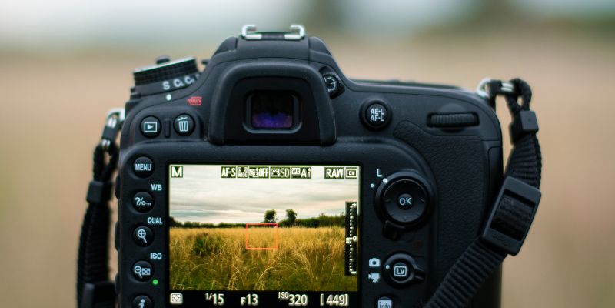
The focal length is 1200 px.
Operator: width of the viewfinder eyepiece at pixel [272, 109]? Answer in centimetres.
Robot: Close to 1.7 cm.
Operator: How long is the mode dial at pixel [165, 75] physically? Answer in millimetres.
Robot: It's 22 mm long.
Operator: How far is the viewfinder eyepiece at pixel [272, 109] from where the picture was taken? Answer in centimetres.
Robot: I'd estimate 41.1 cm.
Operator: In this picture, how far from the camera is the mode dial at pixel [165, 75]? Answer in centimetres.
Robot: Approximately 41.4 cm.
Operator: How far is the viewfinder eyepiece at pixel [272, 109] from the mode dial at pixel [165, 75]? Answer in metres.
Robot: Looks like 0.039 m.
